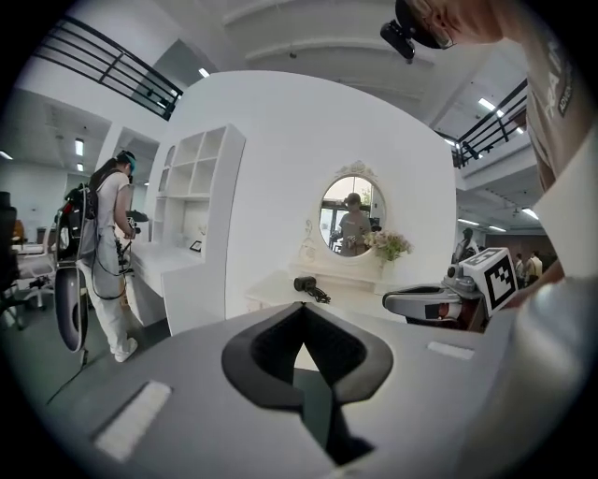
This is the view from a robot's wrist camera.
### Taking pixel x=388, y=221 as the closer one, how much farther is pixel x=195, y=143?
18.9 centimeters

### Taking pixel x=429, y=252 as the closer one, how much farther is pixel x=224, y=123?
37.1 centimeters

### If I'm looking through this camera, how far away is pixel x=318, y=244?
95.8 centimeters

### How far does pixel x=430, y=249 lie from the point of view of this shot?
80.6 centimeters

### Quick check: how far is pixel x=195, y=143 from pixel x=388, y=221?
179.9 centimeters

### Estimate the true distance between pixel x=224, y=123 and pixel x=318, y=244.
161.4 centimeters

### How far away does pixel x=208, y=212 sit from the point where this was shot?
92.8 centimeters

